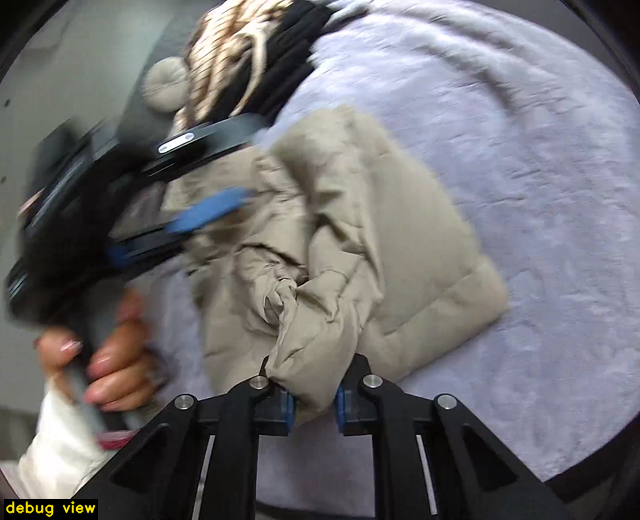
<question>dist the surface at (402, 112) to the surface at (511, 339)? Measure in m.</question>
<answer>0.206 m.</answer>
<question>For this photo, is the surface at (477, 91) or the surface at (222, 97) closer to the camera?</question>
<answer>The surface at (477, 91).</answer>
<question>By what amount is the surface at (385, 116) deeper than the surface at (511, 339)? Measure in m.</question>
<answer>0.094 m.</answer>
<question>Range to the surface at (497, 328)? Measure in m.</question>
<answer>0.115 m.</answer>
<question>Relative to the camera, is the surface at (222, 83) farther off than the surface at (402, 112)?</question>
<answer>Yes.</answer>
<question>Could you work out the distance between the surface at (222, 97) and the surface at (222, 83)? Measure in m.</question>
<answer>0.029 m.</answer>
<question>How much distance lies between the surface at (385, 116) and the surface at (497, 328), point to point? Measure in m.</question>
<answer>0.207 m.</answer>
